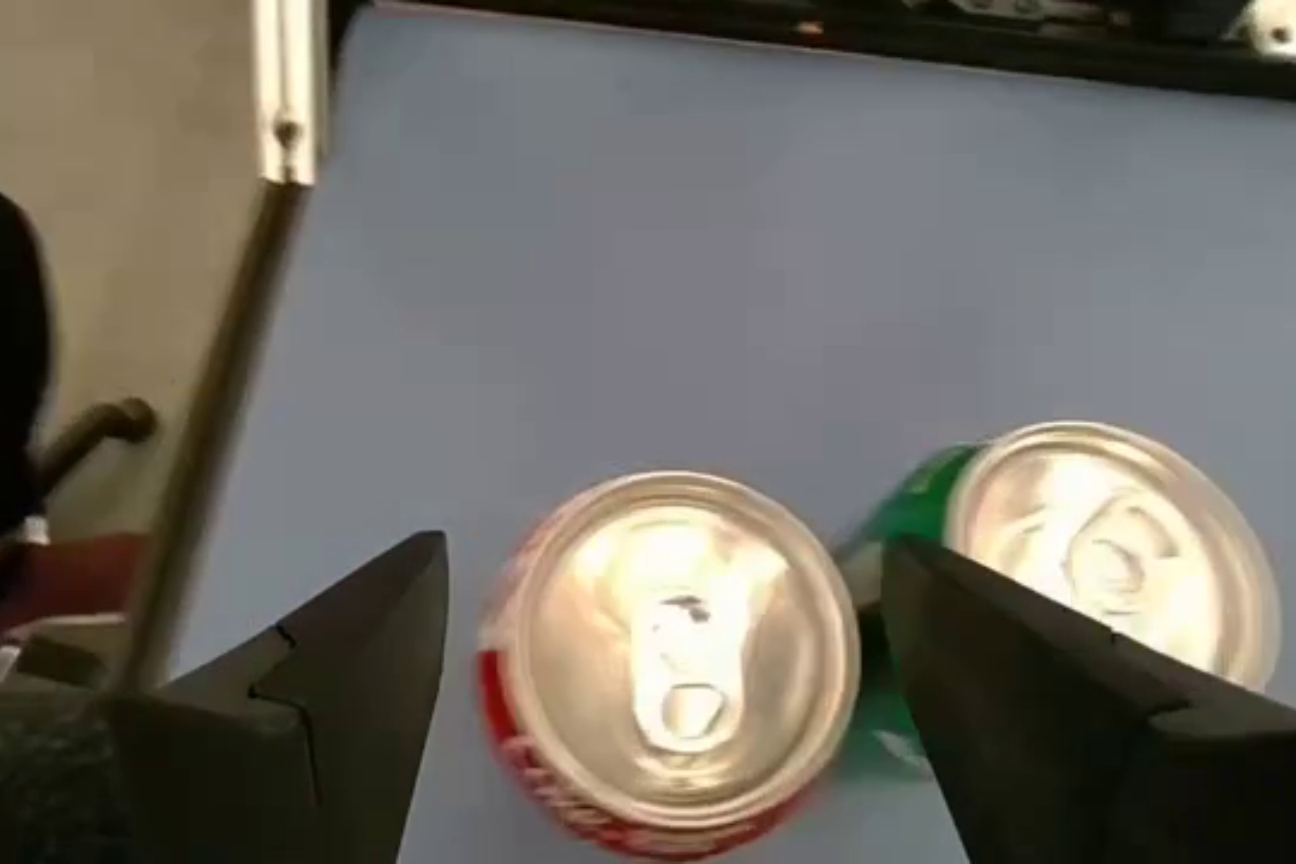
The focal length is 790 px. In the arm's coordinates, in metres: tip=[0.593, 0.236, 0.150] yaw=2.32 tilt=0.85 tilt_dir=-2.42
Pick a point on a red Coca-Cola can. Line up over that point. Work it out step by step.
Red Coca-Cola can: pixel (670, 639)
Where the gripper would land: (666, 588)
Gap right in the image ≈ 0.000 m
Gap up in the image ≈ -0.007 m
Image right, in the arm's axes = (cos(yaw), sin(yaw)) = (cos(2.32), sin(2.32)) = (-0.681, 0.732)
Image up, in the arm's axes = (-sin(yaw), cos(yaw)) = (-0.732, -0.681)
Move = gap right * image right + gap up * image up = 0.000 * (-0.681, 0.732) + (-0.007) * (-0.732, -0.681) = (0.005, 0.005) m
New position = tip + move = (0.593, 0.236) + (0.005, 0.005) = (0.598, 0.241) m
Distance to move = sqrt(0.005^2 + 0.005^2) = 0.007 m
Lined up already (within 0.02 m)? 0.007 < 0.02, so yes
